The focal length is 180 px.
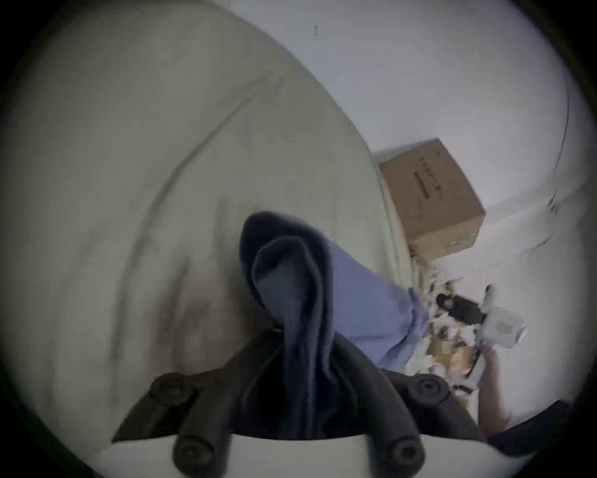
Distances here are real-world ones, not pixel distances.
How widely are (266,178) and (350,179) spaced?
0.240m

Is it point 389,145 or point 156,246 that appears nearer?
point 156,246

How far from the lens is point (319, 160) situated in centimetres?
23.8

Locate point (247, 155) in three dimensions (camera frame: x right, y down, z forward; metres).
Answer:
(-0.042, -0.069, 0.130)

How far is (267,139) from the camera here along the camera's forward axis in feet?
0.515

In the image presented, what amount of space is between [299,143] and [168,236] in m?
0.194

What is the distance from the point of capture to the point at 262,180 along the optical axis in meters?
0.135

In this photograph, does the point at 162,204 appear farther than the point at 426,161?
No

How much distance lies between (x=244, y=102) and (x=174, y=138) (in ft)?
0.343

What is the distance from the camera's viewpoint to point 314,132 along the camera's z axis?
0.270 m

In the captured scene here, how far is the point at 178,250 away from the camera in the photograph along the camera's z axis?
75mm

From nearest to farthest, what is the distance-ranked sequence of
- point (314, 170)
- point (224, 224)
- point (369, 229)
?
point (224, 224) → point (314, 170) → point (369, 229)

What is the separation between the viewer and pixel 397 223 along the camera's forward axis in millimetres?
714

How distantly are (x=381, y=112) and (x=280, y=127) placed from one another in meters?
0.910

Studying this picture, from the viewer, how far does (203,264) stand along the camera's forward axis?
3.29 inches

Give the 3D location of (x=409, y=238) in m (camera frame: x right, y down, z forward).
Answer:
(0.583, -0.006, 0.815)

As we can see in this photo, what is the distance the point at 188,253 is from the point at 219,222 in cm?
2.7

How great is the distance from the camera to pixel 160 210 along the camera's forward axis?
71 millimetres

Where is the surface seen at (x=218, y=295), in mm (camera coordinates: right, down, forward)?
(-43, 29, 85)

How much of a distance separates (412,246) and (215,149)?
1006 mm

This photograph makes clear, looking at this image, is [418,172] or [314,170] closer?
[314,170]

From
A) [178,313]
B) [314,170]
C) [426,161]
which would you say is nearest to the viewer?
[178,313]

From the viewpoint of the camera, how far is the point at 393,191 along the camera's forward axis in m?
0.965
